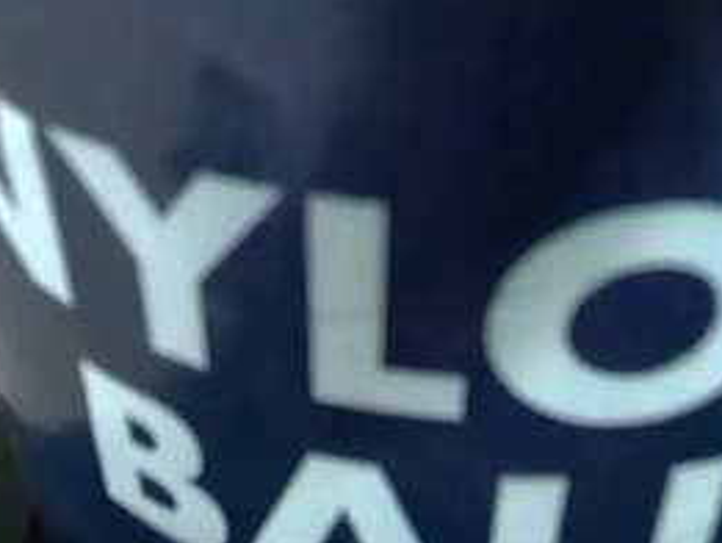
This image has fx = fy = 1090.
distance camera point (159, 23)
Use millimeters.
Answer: 44 millimeters.
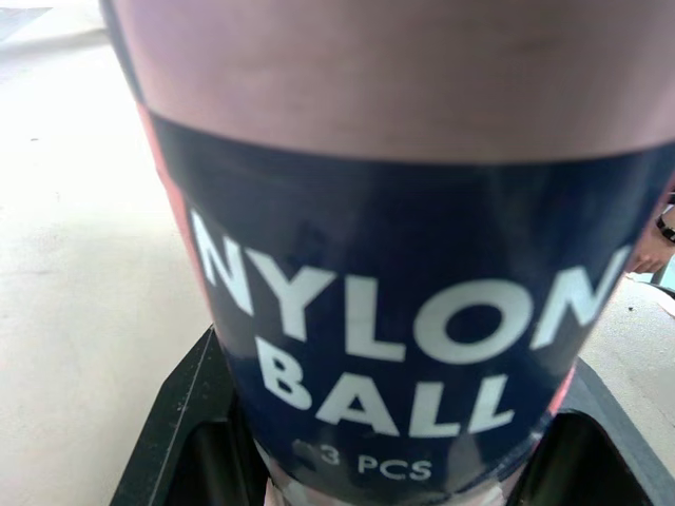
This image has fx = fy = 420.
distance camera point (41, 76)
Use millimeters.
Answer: 282 millimeters.
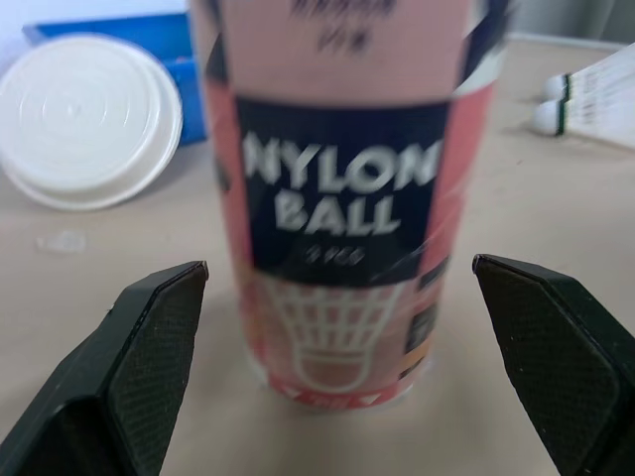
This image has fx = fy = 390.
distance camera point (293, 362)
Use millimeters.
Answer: 104 millimeters.
